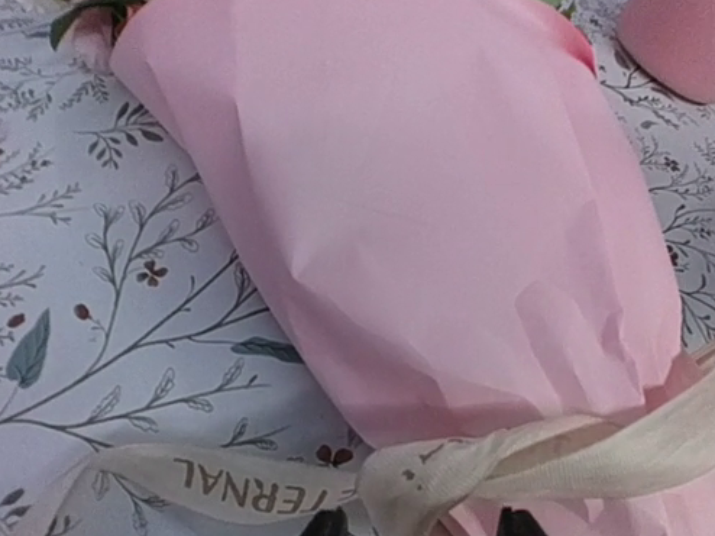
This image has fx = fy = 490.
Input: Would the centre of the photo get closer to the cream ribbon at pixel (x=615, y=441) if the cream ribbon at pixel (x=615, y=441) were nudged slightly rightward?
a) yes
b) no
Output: b
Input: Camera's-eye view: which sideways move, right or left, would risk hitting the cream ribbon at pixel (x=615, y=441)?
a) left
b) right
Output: b
